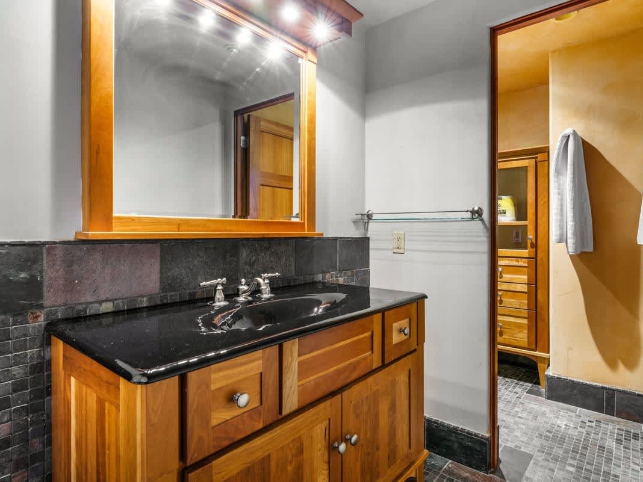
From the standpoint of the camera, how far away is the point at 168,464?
726mm

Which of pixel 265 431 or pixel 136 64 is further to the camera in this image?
pixel 136 64

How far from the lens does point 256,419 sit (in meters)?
0.87

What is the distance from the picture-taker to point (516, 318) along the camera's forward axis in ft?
9.05

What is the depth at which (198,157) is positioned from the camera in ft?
4.45

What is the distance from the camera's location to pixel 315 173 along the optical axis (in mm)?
1759

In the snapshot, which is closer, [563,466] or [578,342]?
[563,466]

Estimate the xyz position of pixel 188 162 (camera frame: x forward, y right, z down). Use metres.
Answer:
(1.33, -0.45, -0.27)

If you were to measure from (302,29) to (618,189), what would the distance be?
77.0 inches

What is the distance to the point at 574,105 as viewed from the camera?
2258mm

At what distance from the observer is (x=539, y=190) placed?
8.65 ft

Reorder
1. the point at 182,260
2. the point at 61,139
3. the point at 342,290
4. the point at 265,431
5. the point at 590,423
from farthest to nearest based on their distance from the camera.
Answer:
the point at 590,423
the point at 342,290
the point at 182,260
the point at 61,139
the point at 265,431

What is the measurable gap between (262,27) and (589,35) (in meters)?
1.92

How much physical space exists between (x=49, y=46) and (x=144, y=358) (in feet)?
2.87

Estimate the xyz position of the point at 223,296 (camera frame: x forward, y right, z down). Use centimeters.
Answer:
(130, -33, 19)

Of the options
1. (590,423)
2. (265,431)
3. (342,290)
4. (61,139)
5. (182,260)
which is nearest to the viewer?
(265,431)

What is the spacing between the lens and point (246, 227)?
4.83ft

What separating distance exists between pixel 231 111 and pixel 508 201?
2268 mm

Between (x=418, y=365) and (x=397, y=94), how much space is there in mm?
1311

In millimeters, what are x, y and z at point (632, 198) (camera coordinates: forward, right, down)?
(2102, 1763, -239)

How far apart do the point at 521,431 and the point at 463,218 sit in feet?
3.94

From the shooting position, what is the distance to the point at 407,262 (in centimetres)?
192
